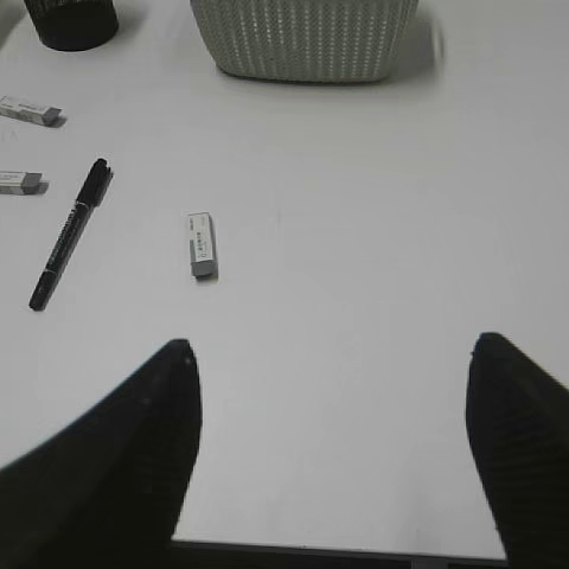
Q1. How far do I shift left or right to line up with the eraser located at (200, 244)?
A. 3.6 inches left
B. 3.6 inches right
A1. A. 3.6 inches left

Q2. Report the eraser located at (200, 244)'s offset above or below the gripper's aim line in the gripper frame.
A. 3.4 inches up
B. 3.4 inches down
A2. B. 3.4 inches down

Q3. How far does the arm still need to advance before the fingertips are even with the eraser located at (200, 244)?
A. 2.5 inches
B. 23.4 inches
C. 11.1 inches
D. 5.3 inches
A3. C. 11.1 inches

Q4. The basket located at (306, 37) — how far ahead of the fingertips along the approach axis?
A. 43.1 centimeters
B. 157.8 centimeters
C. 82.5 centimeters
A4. A. 43.1 centimeters

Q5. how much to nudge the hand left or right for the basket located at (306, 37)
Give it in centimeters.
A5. 1.8 centimeters left

